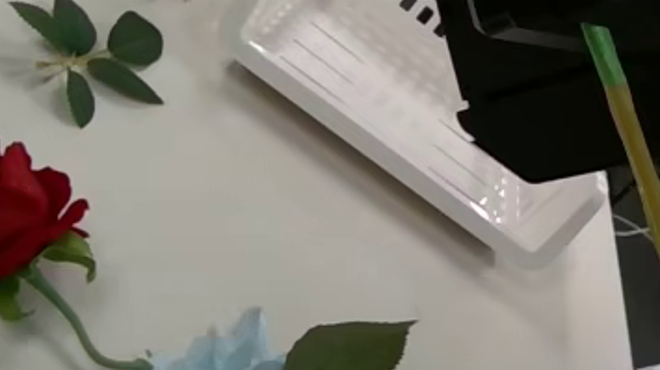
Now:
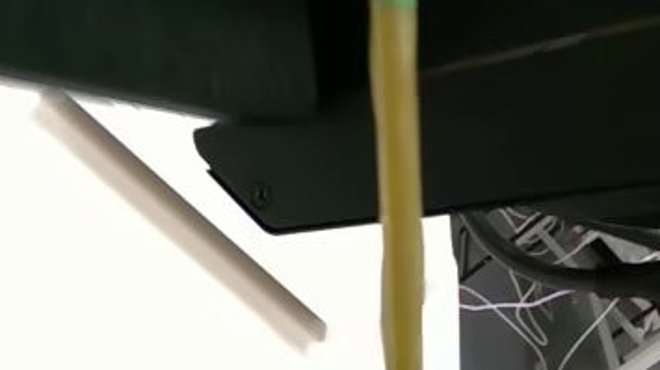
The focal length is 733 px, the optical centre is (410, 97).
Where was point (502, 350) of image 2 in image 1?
[656, 272]
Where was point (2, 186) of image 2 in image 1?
[213, 153]
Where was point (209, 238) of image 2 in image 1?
[382, 183]
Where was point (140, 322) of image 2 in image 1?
[340, 258]
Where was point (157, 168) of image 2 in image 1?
[331, 125]
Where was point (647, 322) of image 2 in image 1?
out of view
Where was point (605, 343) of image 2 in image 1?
out of view
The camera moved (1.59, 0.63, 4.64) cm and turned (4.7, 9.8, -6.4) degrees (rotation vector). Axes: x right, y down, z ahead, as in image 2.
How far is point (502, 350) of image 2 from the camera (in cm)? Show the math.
Match in image 1: (656, 272)
Lens distortion: small
With the camera's turn undone = (656, 272) rotated by (-4.7, -9.8, 6.4) degrees = (504, 348)
Disparity in x = 504 - 502 = 2 px, too small to triangulate
Depth ~ 294.3 cm
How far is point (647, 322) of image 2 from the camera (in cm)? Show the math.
Match in image 1: out of view, so can't triangulate
Depth ~ 426.8 cm
